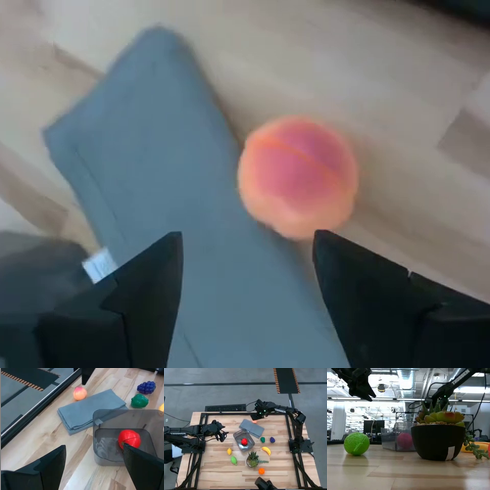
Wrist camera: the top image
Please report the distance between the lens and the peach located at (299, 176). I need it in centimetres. 13.0
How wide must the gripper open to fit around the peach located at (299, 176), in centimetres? 5.0
